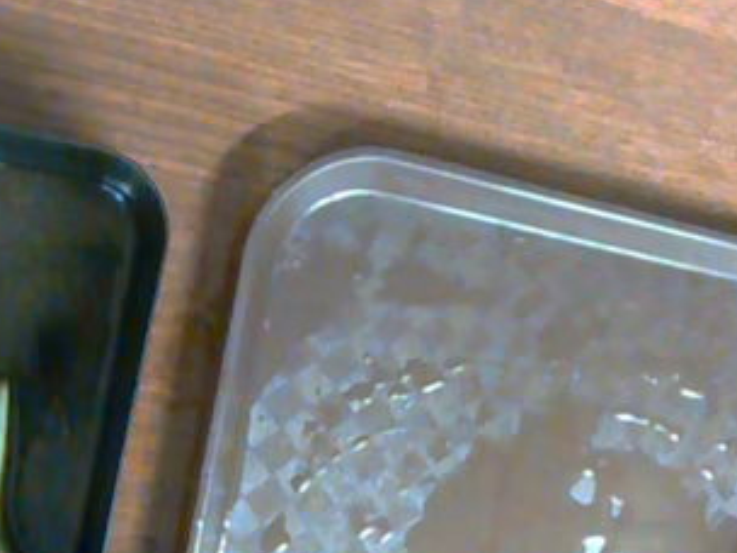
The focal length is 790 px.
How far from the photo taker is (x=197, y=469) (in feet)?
0.934

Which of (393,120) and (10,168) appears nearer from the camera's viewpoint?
(10,168)

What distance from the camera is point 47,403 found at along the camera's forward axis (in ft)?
0.879

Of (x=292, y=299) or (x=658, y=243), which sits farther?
(x=658, y=243)

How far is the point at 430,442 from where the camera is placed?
0.307m

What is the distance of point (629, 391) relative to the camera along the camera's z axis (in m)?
0.332

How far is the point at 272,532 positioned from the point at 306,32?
7.28 inches

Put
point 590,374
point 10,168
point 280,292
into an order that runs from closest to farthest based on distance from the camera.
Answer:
point 10,168 → point 280,292 → point 590,374

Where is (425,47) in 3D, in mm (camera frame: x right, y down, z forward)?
(22, -89, 306)

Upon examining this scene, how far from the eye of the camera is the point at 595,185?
327mm

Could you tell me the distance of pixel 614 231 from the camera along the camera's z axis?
12.79 inches

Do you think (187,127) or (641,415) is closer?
(187,127)

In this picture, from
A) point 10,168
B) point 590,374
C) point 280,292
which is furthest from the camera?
point 590,374

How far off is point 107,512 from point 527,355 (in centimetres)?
16.8

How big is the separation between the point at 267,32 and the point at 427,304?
0.117 meters

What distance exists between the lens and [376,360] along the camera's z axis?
30.0 cm

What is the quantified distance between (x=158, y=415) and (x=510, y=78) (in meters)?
0.187

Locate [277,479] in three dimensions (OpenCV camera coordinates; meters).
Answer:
(-0.033, 0.075, 0.291)

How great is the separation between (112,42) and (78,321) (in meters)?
0.096

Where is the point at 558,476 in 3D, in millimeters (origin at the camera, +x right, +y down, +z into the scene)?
(79, 83, 323)

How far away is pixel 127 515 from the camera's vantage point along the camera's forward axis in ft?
0.914

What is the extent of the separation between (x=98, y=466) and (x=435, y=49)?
0.197 meters

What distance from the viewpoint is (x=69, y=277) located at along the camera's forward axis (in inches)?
10.58
